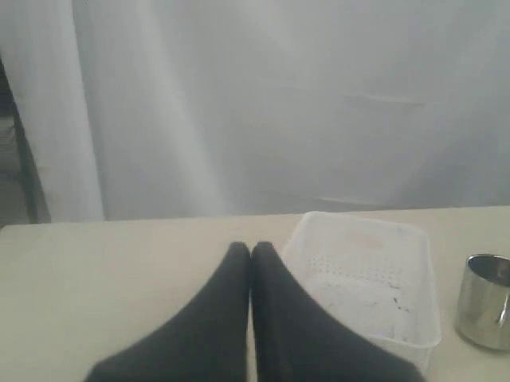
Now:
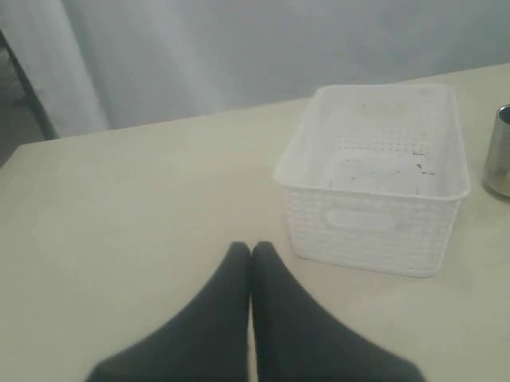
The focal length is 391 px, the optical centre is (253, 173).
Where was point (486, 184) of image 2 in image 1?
[457, 327]
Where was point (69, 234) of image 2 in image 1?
[40, 328]
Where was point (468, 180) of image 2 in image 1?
[439, 329]
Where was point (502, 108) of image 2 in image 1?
[471, 257]
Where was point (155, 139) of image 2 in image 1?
[143, 236]
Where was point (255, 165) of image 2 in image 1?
hidden
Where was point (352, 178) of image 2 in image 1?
[331, 304]
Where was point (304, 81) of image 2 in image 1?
[291, 195]
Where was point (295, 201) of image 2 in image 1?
hidden
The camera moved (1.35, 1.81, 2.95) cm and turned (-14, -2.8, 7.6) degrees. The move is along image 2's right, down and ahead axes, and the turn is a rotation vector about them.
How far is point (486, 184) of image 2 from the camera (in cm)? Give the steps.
Same point in image 1: (457, 327)
Lens distortion: small
Without the rotation = (457, 327) rotated by (14, 2.8, -7.6) degrees = (482, 199)
Disparity in y = 199 - 184 = 15 px
Pixels from centre = 199 - 173 = 26 px
Depth = (focal length * move down - pixels from centre * move ahead) / disparity = (391 * 1.81 - 26 * 2.95) / 15 = (707.71 - 76.7) / 15 = 631.01 / 15 = 42.1 cm
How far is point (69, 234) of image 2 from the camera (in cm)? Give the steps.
Same point in image 1: (40, 328)
Lens distortion: small
Without the rotation = (40, 328) rotated by (14, 2.8, -7.6) degrees = (92, 246)
Disparity in x = 92 - 69 = 23 px
Pixels from centre = 92 - 253 = -161 px
Depth = (focal length * move right - pixels from centre * move ahead) / disparity = (391 * 1.35 - (-161) * 2.95) / 23 = (527.85 - (-474.95)) / 23 = 1002.8 / 23 = 43.6 cm
